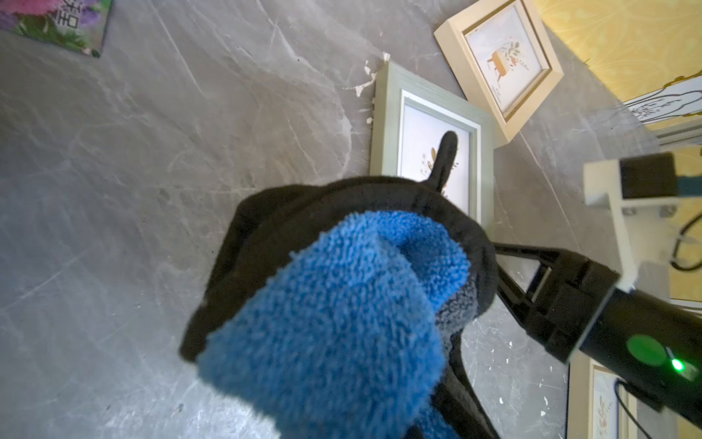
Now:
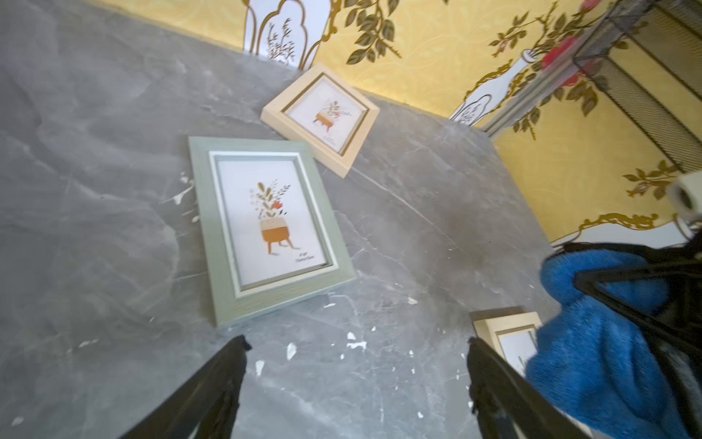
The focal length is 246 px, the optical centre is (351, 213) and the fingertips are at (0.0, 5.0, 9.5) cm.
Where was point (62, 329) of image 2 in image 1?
[257, 185]
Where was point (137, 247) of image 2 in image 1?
[320, 129]
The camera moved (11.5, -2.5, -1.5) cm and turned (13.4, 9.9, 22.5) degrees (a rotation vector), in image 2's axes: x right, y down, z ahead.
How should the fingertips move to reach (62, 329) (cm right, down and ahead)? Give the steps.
In image 1: (257, 185)
Lens distortion: small
Corrected for the turn = (257, 185) rotated by (-13.4, -9.9, -22.5) degrees = (211, 293)
Disparity in x = 211 - 62 = 149 px
Pixels from centre = 211 - 351 = -140 px
Depth = (focal length * move right - pixels from centre * move ahead) / disparity = (246 * 11.5 - (-140) * (-1.5)) / 149 = (2829 - 210) / 149 = 2619 / 149 = 17.6 cm
Right of the camera ≈ -20.8 cm
Down from the camera ≈ 7.8 cm
Offset = (right, down, depth) - fingertips = (-20.8, 7.8, 17.6) - (0.0, 5.0, 9.5) = (-20.8, 2.8, 8.1) cm
Between the fingers? no
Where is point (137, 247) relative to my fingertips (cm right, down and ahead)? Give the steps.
In image 1: (320, 129)
Lens distortion: small
Corrected for the turn = (320, 129) rotated by (-13.4, -9.9, -22.5) degrees = (259, 212)
Disparity in x = 259 - 137 = 122 px
Pixels from centre = 259 - 351 = -92 px
Depth = (focal length * move right - pixels from centre * move ahead) / disparity = (246 * 11.5 - (-92) * (-1.5)) / 122 = (2829 - 138) / 122 = 2691 / 122 = 22.1 cm
Right of the camera ≈ -19.3 cm
Down from the camera ≈ 2.9 cm
Offset = (right, down, depth) - fingertips = (-19.3, 2.9, 22.1) - (0.0, 5.0, 9.5) = (-19.3, -2.1, 12.6) cm
Between the fingers? no
